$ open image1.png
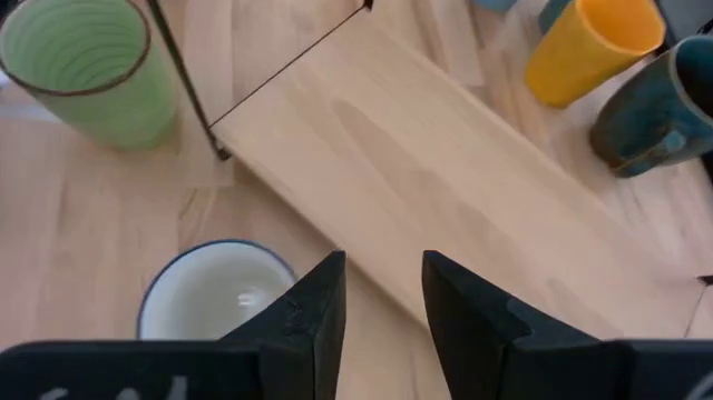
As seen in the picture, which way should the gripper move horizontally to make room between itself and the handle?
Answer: Left.
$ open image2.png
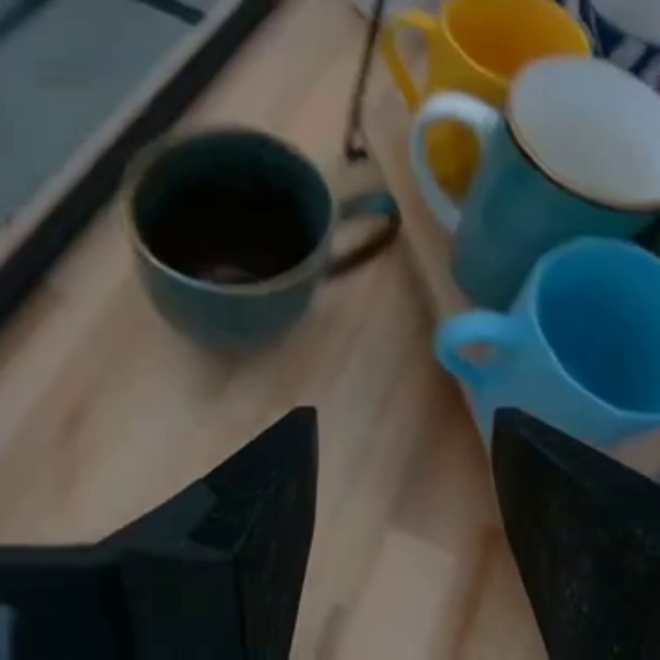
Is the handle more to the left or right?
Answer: Right.
